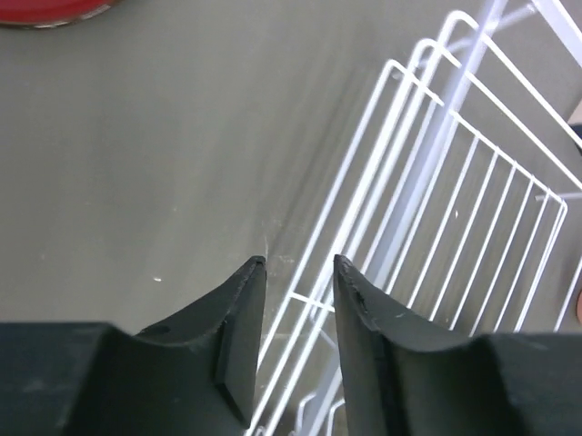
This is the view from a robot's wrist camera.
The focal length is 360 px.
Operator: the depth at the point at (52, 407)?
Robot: roughly 31 mm
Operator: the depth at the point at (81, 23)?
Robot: roughly 209 mm
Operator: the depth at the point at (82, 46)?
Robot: roughly 211 mm
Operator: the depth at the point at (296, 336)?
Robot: roughly 284 mm
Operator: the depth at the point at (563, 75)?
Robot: roughly 392 mm
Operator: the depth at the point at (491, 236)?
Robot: roughly 368 mm
